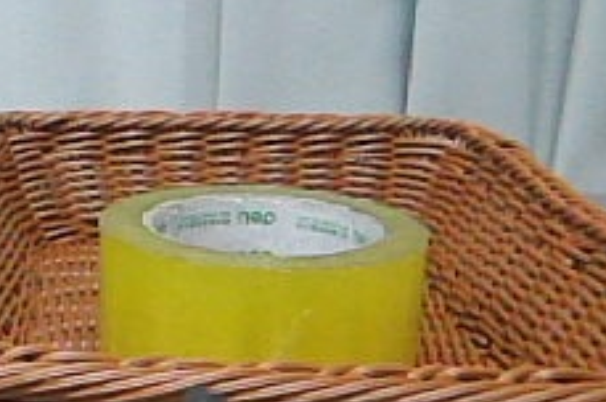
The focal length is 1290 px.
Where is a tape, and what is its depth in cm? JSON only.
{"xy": [213, 271], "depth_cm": 39.1}
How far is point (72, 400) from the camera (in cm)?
30.1
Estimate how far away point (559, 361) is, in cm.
42.9
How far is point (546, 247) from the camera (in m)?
0.48
